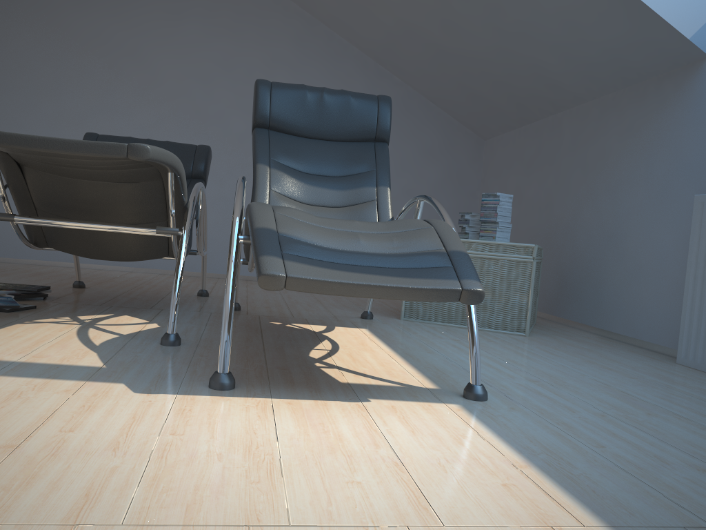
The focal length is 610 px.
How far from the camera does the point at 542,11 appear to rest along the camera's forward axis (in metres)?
3.47

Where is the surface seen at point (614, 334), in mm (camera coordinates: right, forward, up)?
(1539, 3597, -408)

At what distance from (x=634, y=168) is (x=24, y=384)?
327cm

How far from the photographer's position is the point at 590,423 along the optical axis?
5.57 ft

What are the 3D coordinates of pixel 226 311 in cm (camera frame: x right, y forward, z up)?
(-37, 179, -14)

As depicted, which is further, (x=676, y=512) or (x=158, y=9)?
(x=158, y=9)

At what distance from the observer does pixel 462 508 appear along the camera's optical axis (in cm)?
106

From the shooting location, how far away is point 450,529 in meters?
0.98

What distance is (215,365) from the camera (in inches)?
79.0

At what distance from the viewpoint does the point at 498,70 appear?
174 inches

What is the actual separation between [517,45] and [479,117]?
1.47 meters

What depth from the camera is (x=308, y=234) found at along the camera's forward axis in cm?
186

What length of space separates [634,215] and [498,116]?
1.96 meters

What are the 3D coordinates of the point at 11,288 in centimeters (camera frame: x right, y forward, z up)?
(-172, 308, -12)

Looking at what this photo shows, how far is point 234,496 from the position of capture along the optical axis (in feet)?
3.39

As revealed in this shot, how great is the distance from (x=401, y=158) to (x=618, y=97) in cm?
230

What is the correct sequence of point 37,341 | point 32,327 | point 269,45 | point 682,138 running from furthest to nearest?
point 269,45 > point 682,138 > point 32,327 > point 37,341

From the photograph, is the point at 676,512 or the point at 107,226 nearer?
the point at 676,512

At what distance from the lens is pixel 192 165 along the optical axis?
3.63 m

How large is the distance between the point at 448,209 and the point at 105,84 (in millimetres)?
3253

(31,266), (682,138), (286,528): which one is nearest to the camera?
(286,528)

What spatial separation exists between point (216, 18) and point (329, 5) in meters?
1.04

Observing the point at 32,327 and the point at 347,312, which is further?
the point at 347,312
